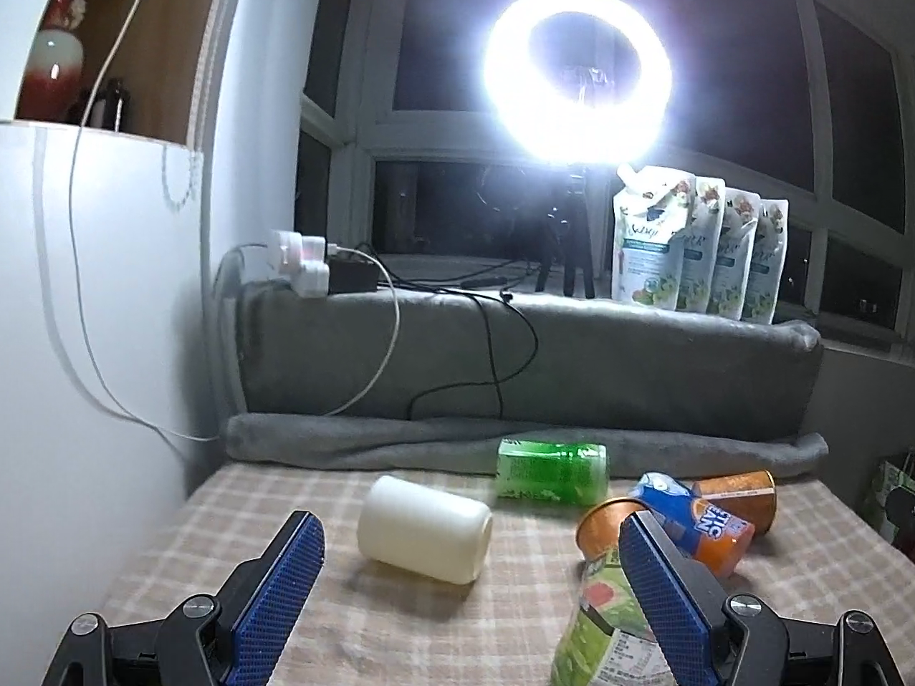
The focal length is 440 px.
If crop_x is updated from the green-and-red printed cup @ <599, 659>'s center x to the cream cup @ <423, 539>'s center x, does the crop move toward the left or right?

left

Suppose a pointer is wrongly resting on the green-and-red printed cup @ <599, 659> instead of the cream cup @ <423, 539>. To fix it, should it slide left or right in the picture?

left

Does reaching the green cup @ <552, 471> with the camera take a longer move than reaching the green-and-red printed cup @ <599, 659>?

yes

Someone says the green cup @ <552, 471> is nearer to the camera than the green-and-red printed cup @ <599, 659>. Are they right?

no

